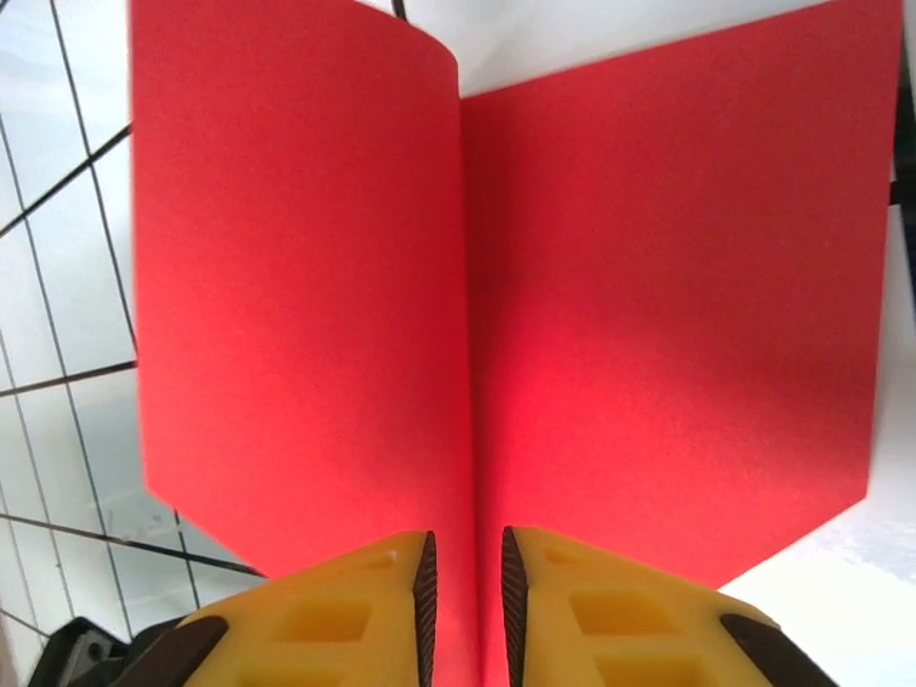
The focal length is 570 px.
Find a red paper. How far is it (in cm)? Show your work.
Position in the image: (679, 201)
Edge pixels: (472, 349), (877, 334)
Span in pixels = sqrt((877 - 472)**2 + (349 - 334)**2) = 405 px
Physical span ~ 8.9 cm
Depth = focal length * physical span / span in pixels = 570 * 8.9 / 405 = 12.5 cm
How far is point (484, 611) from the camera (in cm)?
16.6
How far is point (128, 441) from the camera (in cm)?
30.1
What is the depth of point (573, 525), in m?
0.146
